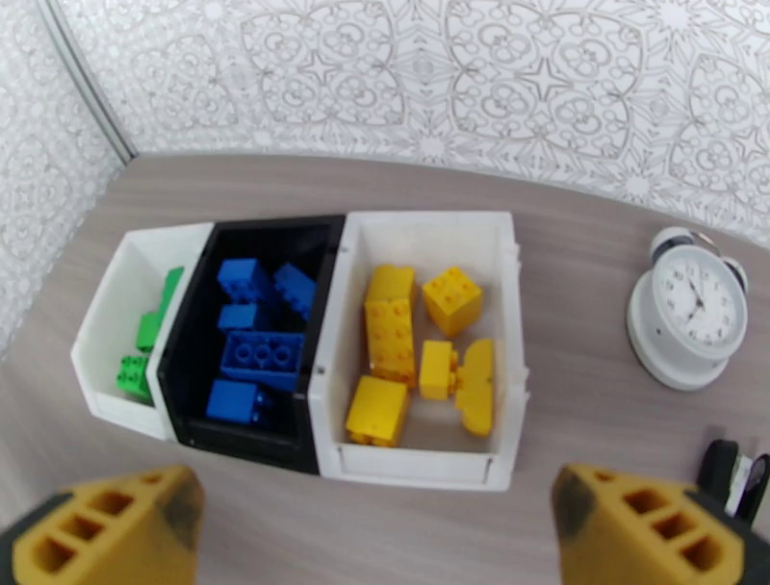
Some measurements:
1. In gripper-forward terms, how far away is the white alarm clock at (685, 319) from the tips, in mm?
142 millimetres in the pointing direction.
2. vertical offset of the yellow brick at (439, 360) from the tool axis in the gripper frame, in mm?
You'd move 77 millimetres down.
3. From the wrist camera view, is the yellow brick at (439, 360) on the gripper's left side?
No.
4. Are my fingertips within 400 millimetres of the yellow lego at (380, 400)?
Yes.
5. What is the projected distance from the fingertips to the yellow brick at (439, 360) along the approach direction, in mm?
163 millimetres ahead.
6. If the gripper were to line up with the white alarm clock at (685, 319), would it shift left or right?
From what I can see, right.
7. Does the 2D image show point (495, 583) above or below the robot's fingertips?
In the 2D image, point (495, 583) is below the robot's fingertips.
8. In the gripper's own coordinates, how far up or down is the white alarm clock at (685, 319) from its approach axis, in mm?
Go 38 millimetres down.
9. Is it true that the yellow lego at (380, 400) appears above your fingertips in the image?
Yes.
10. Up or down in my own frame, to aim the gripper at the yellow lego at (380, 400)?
It's down.
